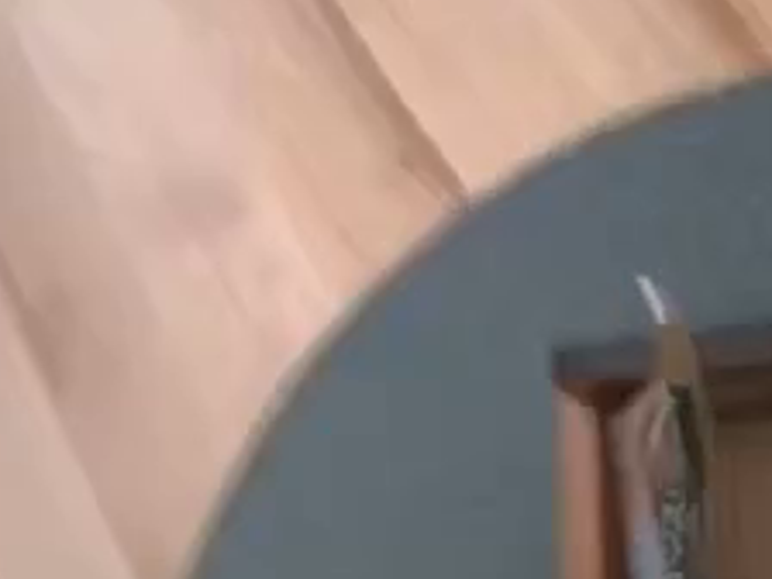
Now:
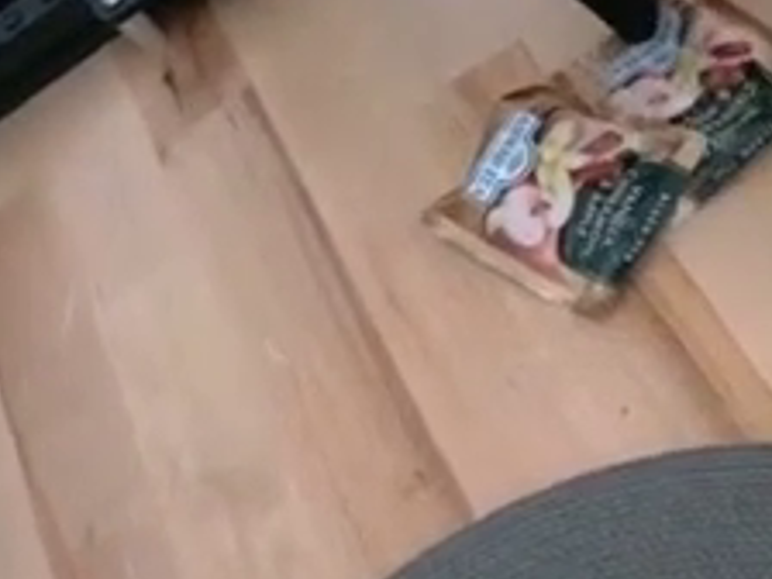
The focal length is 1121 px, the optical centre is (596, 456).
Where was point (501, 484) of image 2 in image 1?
[495, 158]
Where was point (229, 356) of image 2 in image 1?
[171, 57]
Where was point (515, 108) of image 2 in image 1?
out of view
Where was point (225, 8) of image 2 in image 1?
out of view
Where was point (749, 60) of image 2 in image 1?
out of view
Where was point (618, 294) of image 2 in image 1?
out of view
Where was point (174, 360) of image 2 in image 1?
[111, 70]
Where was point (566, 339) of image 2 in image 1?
out of view
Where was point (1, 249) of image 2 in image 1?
out of view
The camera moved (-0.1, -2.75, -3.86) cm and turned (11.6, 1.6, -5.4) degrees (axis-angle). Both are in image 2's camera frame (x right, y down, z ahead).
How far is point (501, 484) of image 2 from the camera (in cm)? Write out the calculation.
Match in image 1: (495, 158)
Lens distortion: small
Corrected for the turn = (495, 158) rotated by (-11.6, -1.6, 5.4) degrees = (484, 382)
Disparity in y = 382 - 484 = -102 px
Pixels from centre = 382 - 456 = -74 px
Depth = (focal length * move down - pixels from centre * move ahead) / disparity = (1121 * (-2.75) - (-74) * (-3.86)) / (-102) = (-3082.75 - 285.64) / (-102) = -3368.39 / (-102) = 33.0 cm
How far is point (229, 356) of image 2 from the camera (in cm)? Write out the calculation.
Match in image 1: (171, 57)
Lens distortion: small
Corrected for the turn = (171, 57) rotated by (-11.6, -1.6, 5.4) degrees = (186, 258)
Disparity in y = 258 - 356 = -98 px
Pixels from centre = 258 - 456 = -198 px
Depth = (focal length * move down - pixels from centre * move ahead) / disparity = (1121 * (-2.75) - (-198) * (-3.86)) / (-98) = (-3082.75 - 764.28) / (-98) = -3847.03 / (-98) = 39.3 cm
